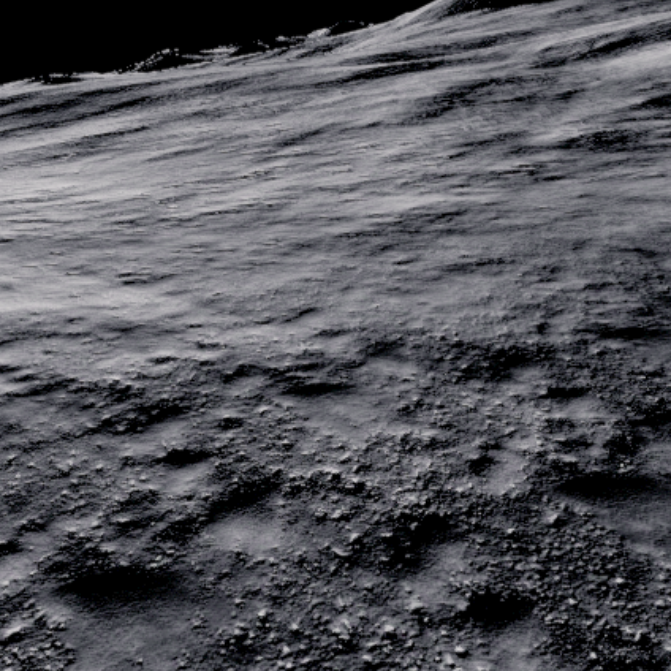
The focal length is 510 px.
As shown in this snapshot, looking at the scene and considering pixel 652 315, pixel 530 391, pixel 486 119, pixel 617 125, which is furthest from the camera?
pixel 486 119

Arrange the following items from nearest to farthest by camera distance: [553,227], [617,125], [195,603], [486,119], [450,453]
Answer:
[195,603] < [450,453] < [553,227] < [617,125] < [486,119]

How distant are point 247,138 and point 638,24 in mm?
45737

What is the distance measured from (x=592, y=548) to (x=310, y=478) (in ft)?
10.7

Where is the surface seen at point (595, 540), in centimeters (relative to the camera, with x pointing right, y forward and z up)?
(289, 581, -231)

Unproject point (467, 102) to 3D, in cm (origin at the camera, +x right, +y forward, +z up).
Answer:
(841, 3448, 1507)

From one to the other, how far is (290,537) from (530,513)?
285 centimetres

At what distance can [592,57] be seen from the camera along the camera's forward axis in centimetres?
4738

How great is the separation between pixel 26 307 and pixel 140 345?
11.0ft

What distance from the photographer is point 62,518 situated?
5.70m

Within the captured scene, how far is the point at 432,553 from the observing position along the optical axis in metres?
5.56

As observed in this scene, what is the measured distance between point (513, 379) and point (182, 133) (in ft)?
123

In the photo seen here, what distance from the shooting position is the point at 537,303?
423 inches

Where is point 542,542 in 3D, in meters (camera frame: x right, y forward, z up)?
(2.28, 5.75, -2.32)

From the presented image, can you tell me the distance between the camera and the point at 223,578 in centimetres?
516

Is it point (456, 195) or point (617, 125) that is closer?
point (456, 195)

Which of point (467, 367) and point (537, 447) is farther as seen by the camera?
point (467, 367)

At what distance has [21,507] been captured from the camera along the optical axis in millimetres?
5784

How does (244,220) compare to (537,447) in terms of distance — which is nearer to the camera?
(537,447)

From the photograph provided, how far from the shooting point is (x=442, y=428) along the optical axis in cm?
741

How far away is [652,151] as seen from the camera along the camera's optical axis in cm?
2065

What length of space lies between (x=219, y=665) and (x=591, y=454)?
5.31 meters

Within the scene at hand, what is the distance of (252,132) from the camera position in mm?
35204
